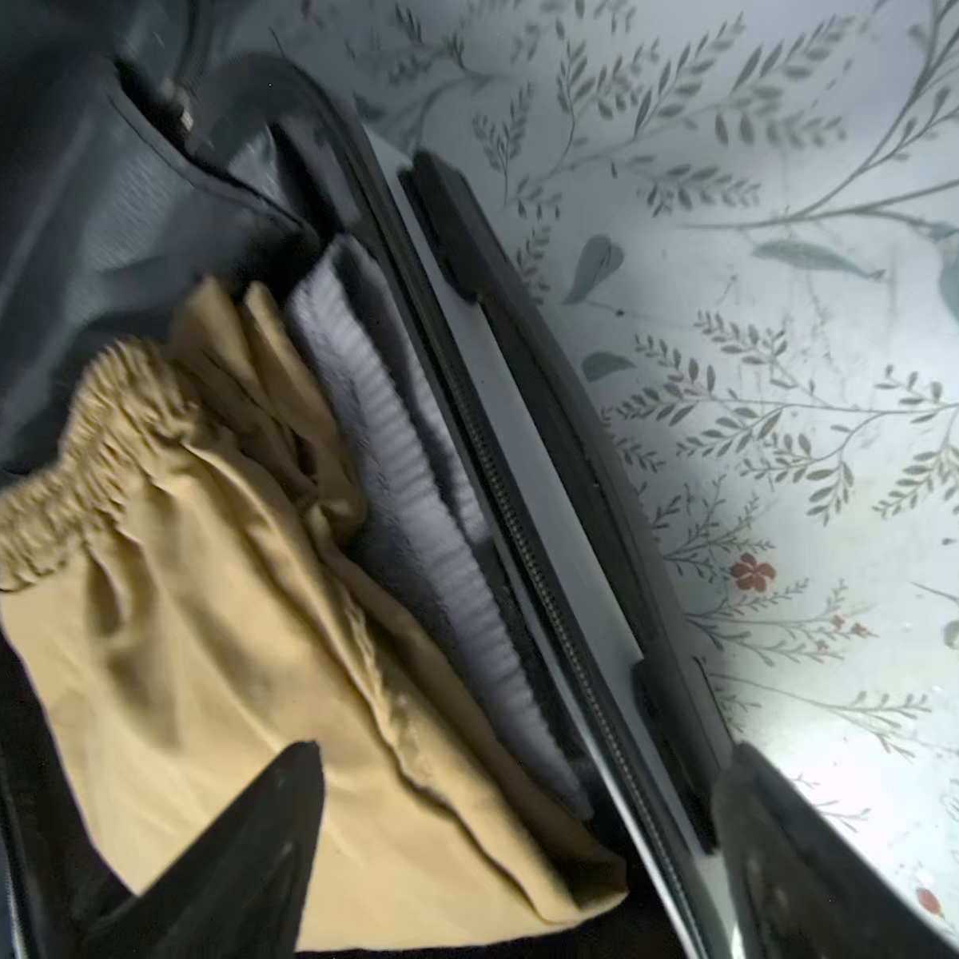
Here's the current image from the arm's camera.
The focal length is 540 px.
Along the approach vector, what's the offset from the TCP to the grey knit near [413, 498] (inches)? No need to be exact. 4in.
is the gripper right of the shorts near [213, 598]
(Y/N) Y.
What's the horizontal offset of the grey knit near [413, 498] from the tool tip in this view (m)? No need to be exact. Left 0.04m.
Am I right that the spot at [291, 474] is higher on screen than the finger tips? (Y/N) Y.
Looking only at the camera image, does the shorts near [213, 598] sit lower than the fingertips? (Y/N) N.
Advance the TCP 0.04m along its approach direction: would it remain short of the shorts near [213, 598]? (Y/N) Y.
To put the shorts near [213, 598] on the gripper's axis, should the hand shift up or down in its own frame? Down.
